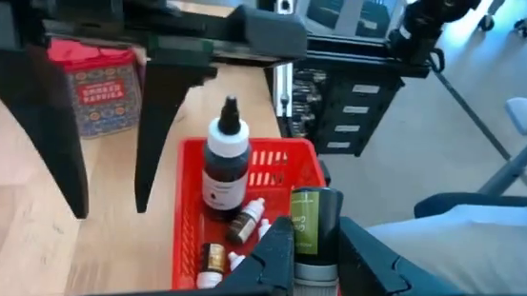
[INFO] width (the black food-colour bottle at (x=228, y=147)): 3 centimetres
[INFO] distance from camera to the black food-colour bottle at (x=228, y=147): 21 centimetres
